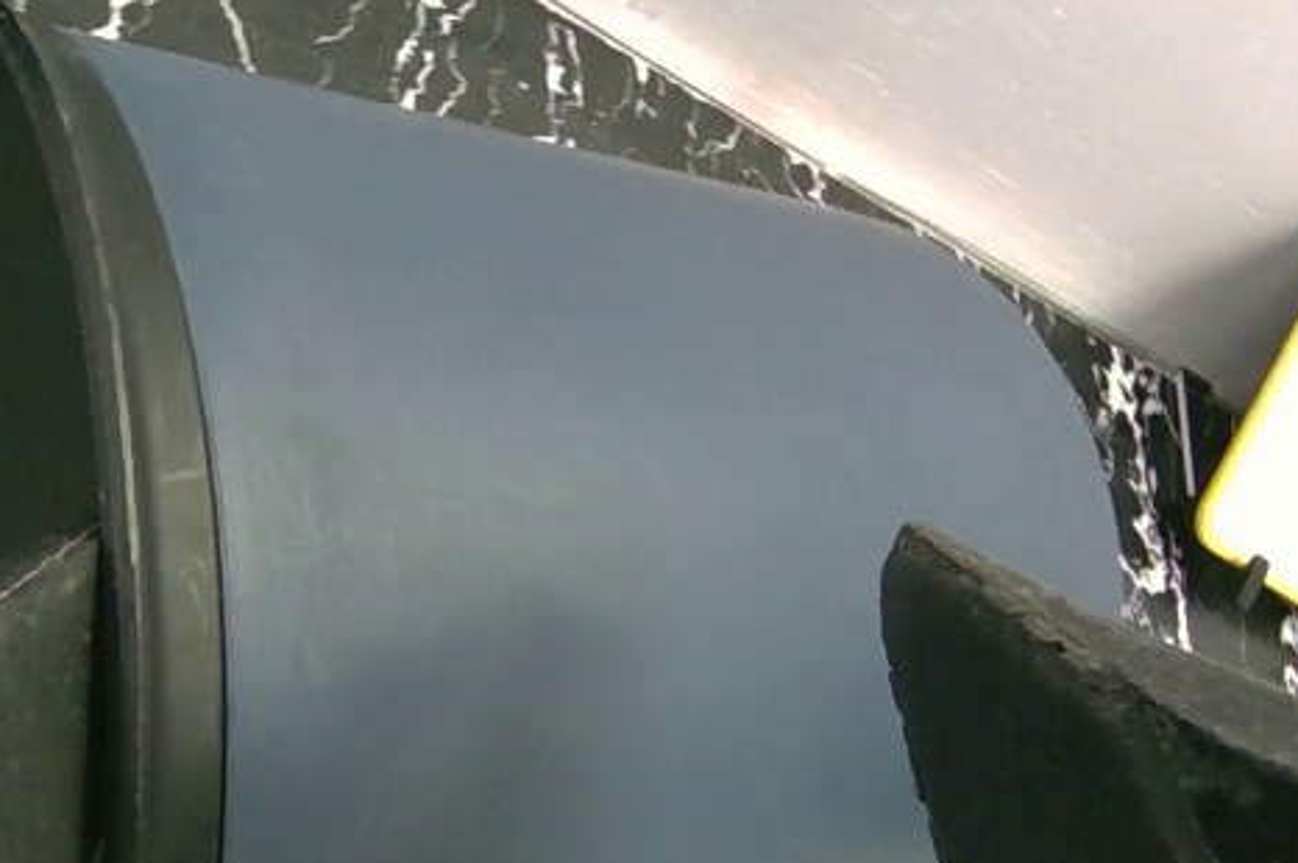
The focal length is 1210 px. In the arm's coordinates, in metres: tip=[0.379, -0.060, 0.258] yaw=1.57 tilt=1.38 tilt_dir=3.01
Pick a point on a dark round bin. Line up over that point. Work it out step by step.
Dark round bin: at (499, 413)
Going straight down, the gripper lands at: (516, 556)
Gap right in the image ≈ -0.004 m
Gap up in the image ≈ 0.018 m
Image right, in the arm's axes = (cos(yaw), sin(yaw)) = (cos(1.57), sin(1.57)) = (0.001, 1.000)
Image up, in the arm's axes = (-sin(yaw), cos(yaw)) = (-1.000, 0.001)
Move = gap right × image right + gap up × image up = -0.004 × (0.001, 1.000) + 0.018 × (-1.000, 0.001) = (-0.018, -0.004) m
Goal = tip + move = (0.379, -0.060) + (-0.018, -0.004) = (0.361, -0.064) m
Distance to move = √((-0.018)² + (-0.004)²) = 0.018 m
Lined up before the move (within 0.02 m)? 0.018 < 0.02, so yes
